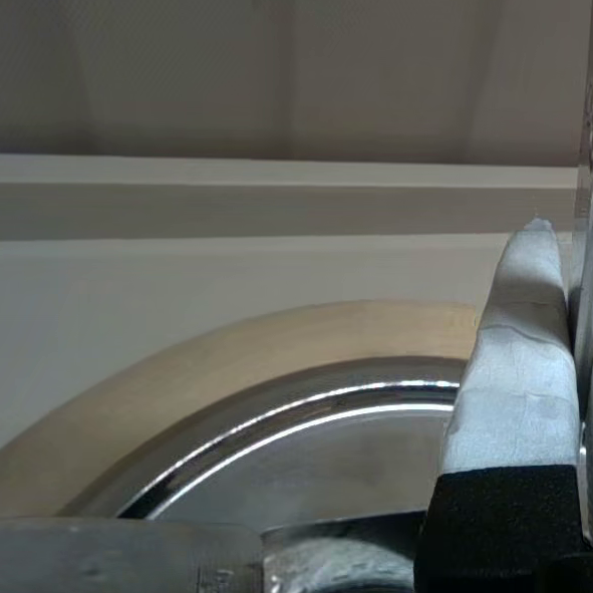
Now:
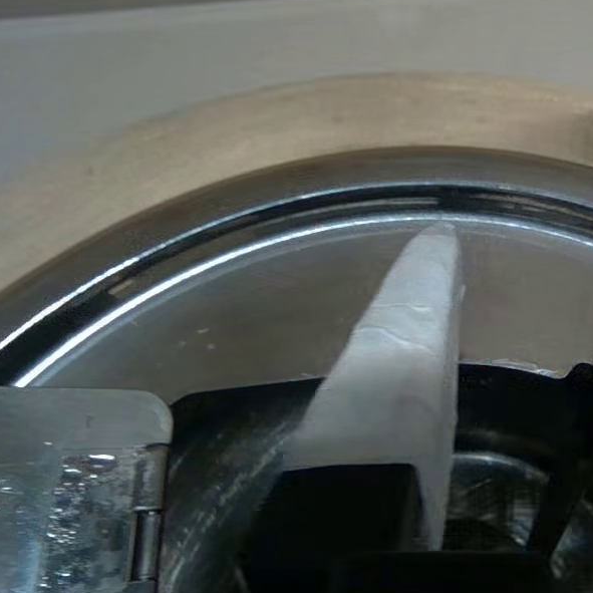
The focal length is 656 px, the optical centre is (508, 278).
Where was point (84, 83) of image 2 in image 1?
[170, 289]
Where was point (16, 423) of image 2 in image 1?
[171, 545]
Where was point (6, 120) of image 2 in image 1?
[111, 314]
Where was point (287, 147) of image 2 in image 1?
[330, 350]
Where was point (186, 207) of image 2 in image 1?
[263, 391]
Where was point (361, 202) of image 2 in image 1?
[384, 393]
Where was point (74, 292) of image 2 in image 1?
[188, 451]
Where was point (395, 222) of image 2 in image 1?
[407, 408]
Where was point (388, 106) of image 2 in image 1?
[399, 324]
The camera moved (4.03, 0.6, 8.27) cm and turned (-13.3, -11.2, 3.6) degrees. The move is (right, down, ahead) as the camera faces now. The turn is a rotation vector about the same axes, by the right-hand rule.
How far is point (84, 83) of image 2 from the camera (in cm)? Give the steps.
Same point in image 1: (170, 289)
Lens distortion: small
Without the rotation = (170, 289) rotated by (13.3, 11.2, -3.6) degrees = (311, 156)
Disparity in x = 311 - 84 = 227 px
Pixels from centre = 311 - 508 = -197 px
Depth = (focal length · move right - pixels from centre · move ahead) / disparity = (656 · 4.03 - (-197) · 8.27) / 227 = (2643.68 - (-1629.19)) / 227 = 4272.87 / 227 = 18.8 cm
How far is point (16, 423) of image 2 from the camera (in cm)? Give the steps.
Same point in image 1: (171, 545)
Lens distortion: too large to triangulate
Depth ≈ 12.0 cm
